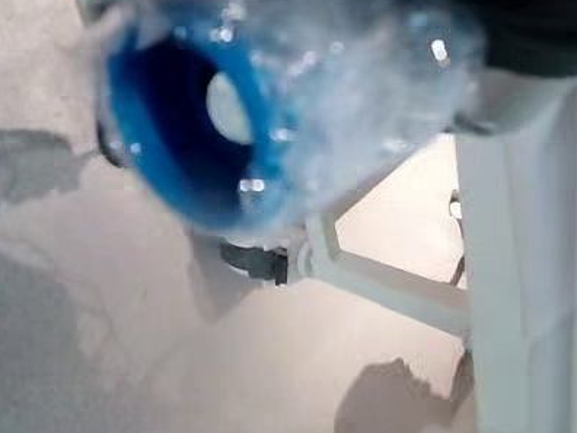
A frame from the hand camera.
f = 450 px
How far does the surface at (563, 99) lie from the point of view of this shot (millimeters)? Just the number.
260
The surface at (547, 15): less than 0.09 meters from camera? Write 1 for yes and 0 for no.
1
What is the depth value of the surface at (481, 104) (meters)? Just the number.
0.10
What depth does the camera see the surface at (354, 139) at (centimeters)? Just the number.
8
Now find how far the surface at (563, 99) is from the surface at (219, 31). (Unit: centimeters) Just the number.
25
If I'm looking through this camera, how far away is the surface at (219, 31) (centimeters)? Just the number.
7
